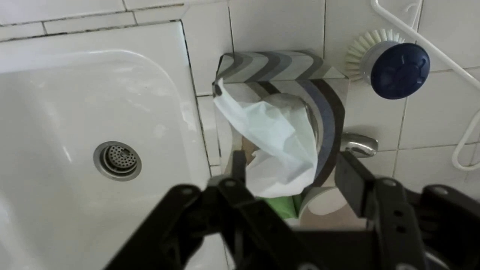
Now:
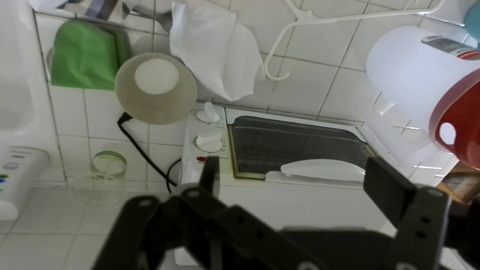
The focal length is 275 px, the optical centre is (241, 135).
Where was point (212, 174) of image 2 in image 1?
on the gripper
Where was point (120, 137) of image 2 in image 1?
hidden
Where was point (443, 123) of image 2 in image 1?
out of view
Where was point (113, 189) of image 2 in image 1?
out of view
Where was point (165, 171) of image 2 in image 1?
out of view
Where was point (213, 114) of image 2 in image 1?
hidden
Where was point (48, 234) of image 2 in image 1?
out of view
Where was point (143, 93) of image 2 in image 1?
[315, 217]
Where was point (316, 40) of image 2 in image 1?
out of view
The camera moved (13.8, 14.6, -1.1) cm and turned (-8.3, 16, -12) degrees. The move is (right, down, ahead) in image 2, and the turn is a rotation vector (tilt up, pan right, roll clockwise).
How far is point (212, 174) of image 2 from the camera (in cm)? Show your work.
Same point in image 1: it moves with the camera, so can't triangulate
Depth by eye ≈ 13.5 cm
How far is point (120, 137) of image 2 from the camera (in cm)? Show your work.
Same point in image 1: hidden, so can't triangulate
Depth by eye ≈ 54.1 cm
